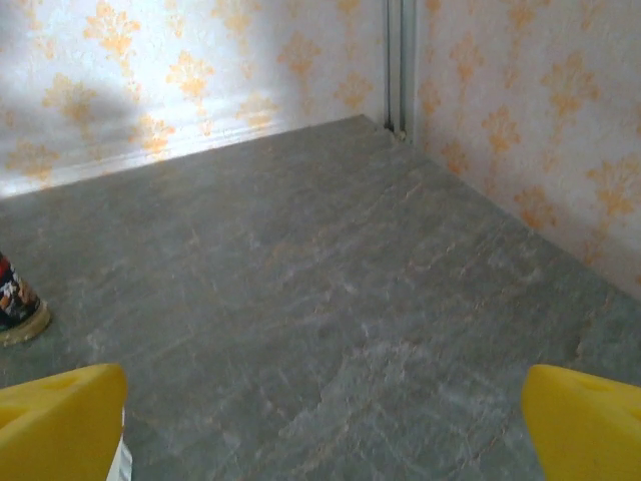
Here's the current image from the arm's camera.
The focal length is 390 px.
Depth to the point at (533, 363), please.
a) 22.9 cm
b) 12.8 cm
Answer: a) 22.9 cm
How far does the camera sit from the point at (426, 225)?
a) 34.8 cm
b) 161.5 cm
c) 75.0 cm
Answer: a) 34.8 cm
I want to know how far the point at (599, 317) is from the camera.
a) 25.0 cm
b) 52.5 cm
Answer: a) 25.0 cm
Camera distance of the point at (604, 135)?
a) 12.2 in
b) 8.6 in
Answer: a) 12.2 in
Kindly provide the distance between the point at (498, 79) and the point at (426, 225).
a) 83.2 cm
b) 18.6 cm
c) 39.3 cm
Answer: b) 18.6 cm
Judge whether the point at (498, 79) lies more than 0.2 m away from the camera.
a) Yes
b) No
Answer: a) Yes
